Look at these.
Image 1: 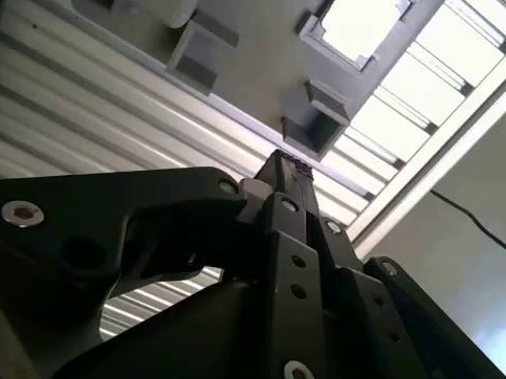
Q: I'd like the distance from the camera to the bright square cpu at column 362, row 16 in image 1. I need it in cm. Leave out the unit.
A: 27.3
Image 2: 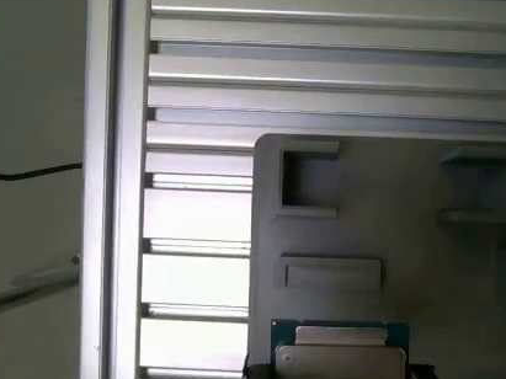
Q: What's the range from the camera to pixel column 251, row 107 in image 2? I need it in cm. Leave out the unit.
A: 29.9
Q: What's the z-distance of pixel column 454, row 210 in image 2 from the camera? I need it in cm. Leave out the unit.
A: 26.1
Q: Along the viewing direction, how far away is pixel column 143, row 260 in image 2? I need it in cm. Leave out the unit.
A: 30.2
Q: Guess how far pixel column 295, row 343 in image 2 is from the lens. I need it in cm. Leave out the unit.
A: 15.5
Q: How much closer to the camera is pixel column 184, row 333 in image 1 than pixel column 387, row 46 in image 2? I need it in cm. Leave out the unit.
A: 22.2
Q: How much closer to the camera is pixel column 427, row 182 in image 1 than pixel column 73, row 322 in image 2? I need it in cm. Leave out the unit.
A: 81.1
